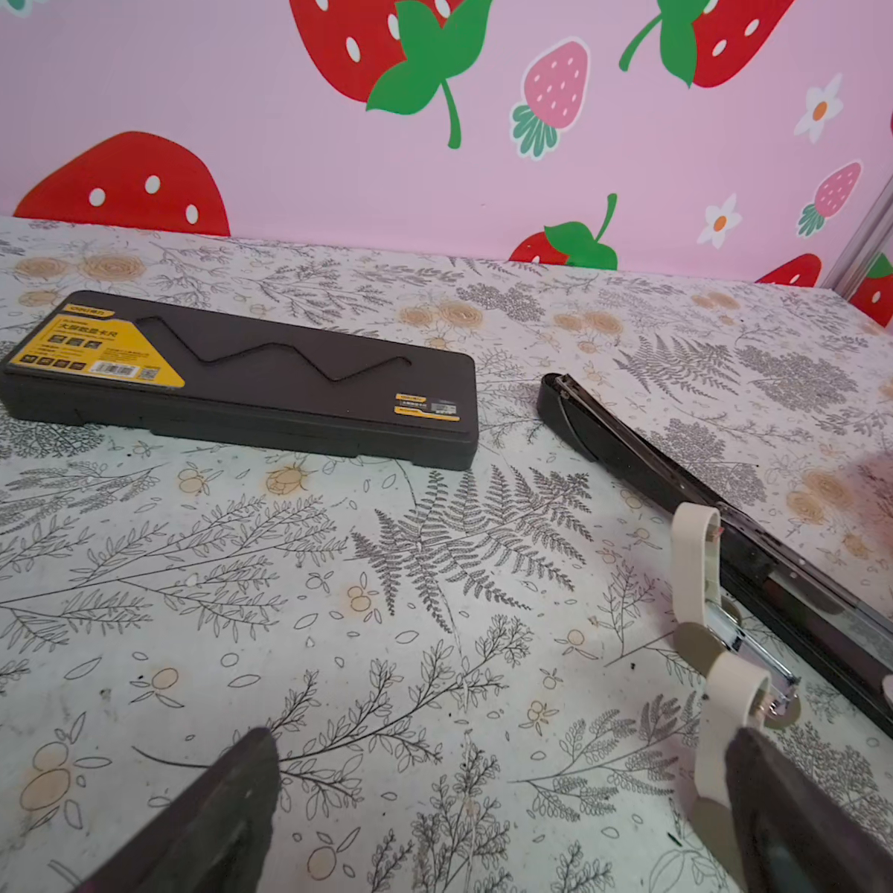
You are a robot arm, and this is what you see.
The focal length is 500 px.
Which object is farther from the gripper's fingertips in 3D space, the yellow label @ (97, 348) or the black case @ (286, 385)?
the yellow label
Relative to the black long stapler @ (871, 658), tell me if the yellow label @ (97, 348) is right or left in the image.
left
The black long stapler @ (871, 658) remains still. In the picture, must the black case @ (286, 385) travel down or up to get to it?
down
